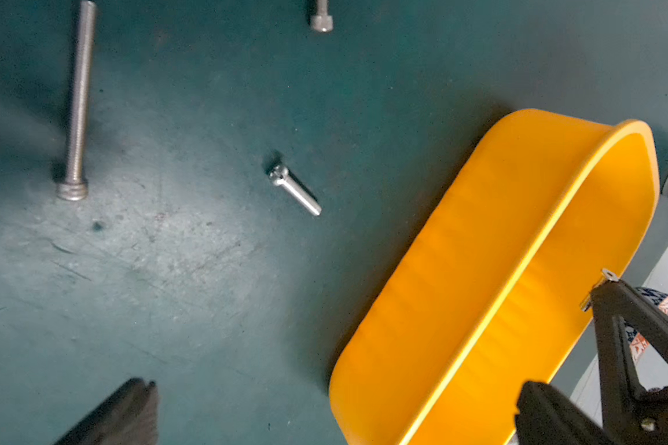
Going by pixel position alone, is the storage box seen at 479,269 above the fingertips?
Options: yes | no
yes
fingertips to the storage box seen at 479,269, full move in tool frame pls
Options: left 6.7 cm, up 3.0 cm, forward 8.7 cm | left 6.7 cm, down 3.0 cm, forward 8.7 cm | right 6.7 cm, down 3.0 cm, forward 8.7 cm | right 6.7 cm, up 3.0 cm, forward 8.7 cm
right 6.7 cm, down 3.0 cm, forward 8.7 cm
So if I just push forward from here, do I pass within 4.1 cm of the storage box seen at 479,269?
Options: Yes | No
No
